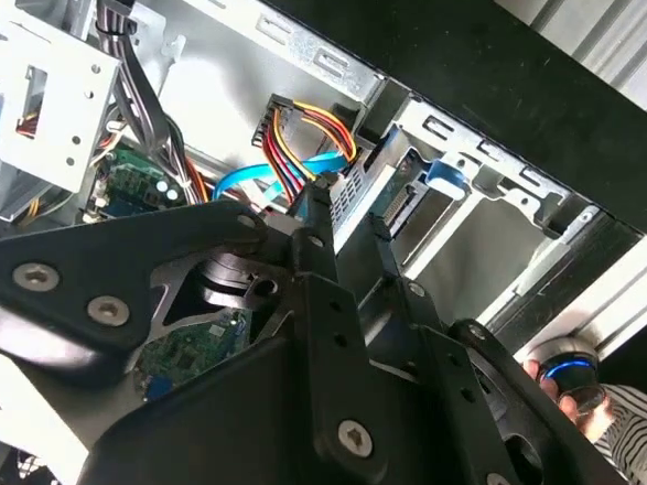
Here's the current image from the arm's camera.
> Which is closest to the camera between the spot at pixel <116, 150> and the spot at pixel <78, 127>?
The spot at pixel <78, 127>, it seems.
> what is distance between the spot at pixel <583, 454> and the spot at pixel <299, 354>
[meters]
Estimated: 0.062 m.
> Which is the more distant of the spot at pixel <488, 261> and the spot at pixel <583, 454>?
The spot at pixel <488, 261> is further.
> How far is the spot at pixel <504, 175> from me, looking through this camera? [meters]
About 0.192 m.
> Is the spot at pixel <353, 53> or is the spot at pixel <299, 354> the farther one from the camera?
My answer is the spot at pixel <353, 53>.
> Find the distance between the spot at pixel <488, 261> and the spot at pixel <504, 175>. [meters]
It's about 0.079 m.
